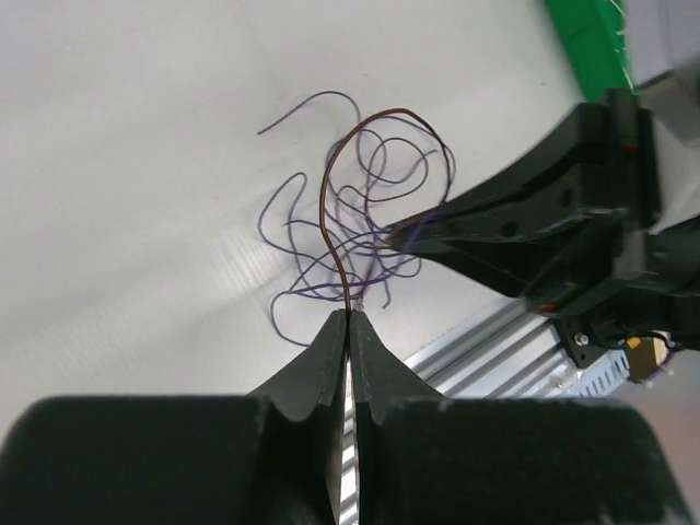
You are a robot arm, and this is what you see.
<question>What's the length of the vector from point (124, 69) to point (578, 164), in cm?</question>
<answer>~35cm</answer>
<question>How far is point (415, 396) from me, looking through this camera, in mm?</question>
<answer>~76mm</answer>
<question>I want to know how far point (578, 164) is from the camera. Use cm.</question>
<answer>~16cm</answer>
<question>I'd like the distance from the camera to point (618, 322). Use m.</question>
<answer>~0.46m</answer>
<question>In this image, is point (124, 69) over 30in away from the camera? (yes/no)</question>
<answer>no</answer>
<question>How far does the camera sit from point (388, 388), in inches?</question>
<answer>~3in</answer>
